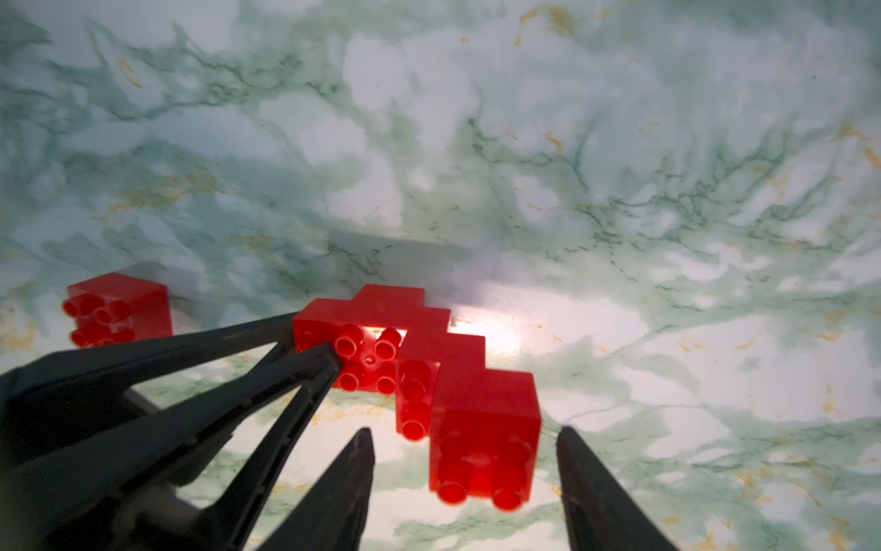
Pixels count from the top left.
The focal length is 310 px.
Query: Which way, and how far, should the hand shift sideways to be centered on the lego at (x=117, y=306)?
Result: 16.8 cm to the left or so.
Query: Range to the lego at (x=117, y=306)?
Result: 15.1 cm, roughly.
Query: How much should the hand move up or down, in its own frame, to line up with the lego at (x=117, y=306)?
Result: Target offset 0.6 cm up.
